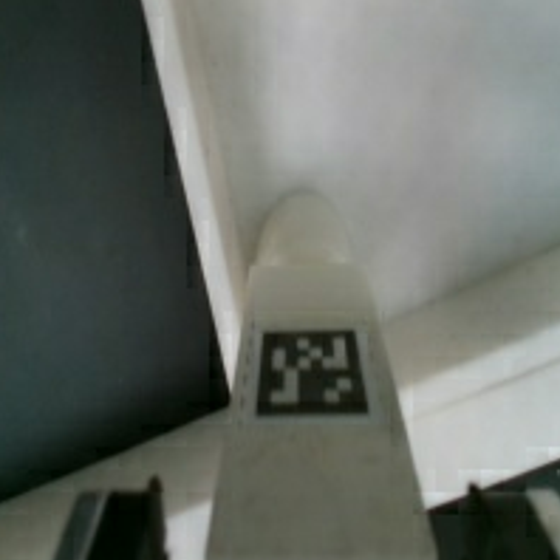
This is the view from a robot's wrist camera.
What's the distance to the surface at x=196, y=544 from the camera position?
About 0.151 m from the camera.
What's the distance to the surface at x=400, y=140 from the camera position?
About 0.146 m from the camera.
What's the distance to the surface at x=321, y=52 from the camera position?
About 0.139 m from the camera.
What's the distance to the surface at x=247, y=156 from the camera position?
About 0.147 m from the camera.
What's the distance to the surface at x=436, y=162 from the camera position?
About 0.147 m from the camera.
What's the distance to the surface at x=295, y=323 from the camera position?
About 0.100 m from the camera.
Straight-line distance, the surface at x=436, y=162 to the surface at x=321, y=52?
They're about 0.044 m apart.
